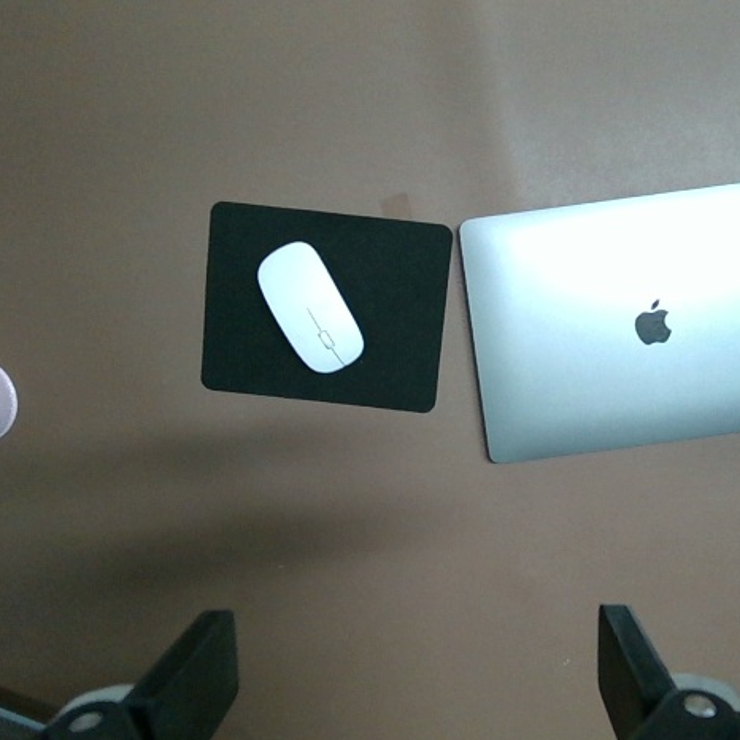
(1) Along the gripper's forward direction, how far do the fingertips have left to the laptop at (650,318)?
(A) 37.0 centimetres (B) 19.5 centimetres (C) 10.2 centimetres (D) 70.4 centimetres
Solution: A
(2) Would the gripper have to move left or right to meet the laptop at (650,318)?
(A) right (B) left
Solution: A
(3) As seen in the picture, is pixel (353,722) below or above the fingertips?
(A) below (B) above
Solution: A
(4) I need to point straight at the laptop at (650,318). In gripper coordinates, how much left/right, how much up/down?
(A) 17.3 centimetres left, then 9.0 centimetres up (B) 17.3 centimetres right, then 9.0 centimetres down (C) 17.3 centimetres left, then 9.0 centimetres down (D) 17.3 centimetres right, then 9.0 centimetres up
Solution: D
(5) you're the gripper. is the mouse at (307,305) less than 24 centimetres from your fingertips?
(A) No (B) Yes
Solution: A
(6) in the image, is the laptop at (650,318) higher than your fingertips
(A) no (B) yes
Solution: B
